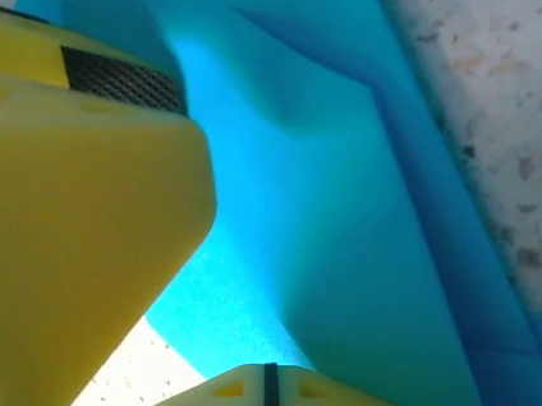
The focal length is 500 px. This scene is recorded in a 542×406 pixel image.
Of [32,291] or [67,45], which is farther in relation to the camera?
[67,45]

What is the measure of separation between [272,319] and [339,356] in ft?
0.056

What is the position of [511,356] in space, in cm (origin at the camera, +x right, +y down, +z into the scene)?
(3.3, 2.1, 6.8)

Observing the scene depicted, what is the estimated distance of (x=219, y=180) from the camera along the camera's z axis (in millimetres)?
94

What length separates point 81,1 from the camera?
10.4 cm

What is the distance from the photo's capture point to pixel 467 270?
0.225 ft

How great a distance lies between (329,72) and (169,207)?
30 millimetres

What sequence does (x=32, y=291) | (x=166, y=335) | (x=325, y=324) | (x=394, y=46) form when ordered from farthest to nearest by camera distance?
(x=166, y=335) > (x=325, y=324) > (x=394, y=46) > (x=32, y=291)

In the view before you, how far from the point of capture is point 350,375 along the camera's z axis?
8.4 cm

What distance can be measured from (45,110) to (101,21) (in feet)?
0.212

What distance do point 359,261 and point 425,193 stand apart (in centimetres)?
1.5

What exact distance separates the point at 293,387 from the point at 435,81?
50 mm

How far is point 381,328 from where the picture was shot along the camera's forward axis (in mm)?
78

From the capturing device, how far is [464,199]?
0.217ft

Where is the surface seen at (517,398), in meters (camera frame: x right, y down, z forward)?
(0.034, 0.027, 0.069)

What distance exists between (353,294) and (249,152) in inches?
1.15

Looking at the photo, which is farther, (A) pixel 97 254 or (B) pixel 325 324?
(B) pixel 325 324

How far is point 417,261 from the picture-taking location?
0.071m

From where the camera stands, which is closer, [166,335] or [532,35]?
[532,35]

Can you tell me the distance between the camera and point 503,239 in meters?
0.066

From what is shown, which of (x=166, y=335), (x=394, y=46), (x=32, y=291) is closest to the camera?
(x=32, y=291)

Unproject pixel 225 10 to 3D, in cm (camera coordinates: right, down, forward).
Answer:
(-0.7, -3.1, 8.1)

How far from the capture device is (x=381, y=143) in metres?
0.068
